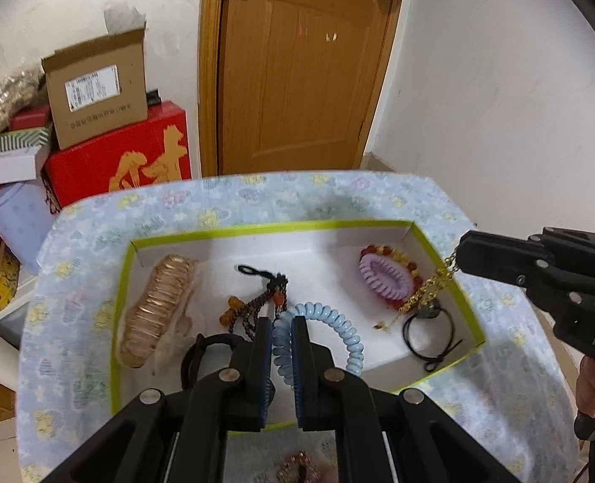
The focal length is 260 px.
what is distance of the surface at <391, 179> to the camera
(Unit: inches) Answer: Somewhere near 15.1 in.
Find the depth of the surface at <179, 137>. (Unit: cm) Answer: Roughly 60.6 cm.
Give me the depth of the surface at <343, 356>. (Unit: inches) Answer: The depth is 7.0 in.
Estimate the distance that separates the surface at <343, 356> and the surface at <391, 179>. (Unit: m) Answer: My estimate is 0.300 m.
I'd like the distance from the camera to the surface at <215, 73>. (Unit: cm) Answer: I'd say 65.7 cm.
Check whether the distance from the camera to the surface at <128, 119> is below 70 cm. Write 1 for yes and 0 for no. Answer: 1
